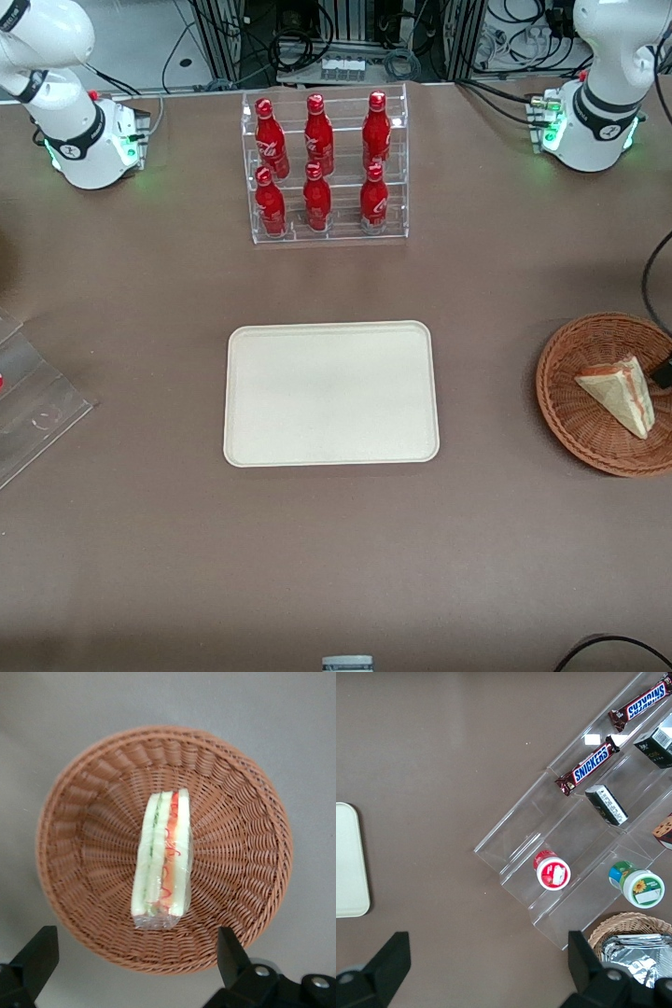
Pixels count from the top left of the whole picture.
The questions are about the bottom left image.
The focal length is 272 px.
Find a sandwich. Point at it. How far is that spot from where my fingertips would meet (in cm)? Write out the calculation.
Where the fingertips would meet: pixel (140, 930), depth ≈ 16.3 cm
Sandwich: pixel (164, 861), depth ≈ 25.8 cm
Ahead = object depth - fingertip depth = 25.8 - 16.3 = 9.5 cm
Right of the fingertips ≈ 1.6 cm
Down from the fingertips ≈ -3.6 cm
Total distance = √(ahead² + right² + down²) = √(9.5² + 1.6² + (-3.6)²) = 10.3 cm
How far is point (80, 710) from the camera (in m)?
0.34
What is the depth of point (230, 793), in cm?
32.7
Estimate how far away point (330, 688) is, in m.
0.31
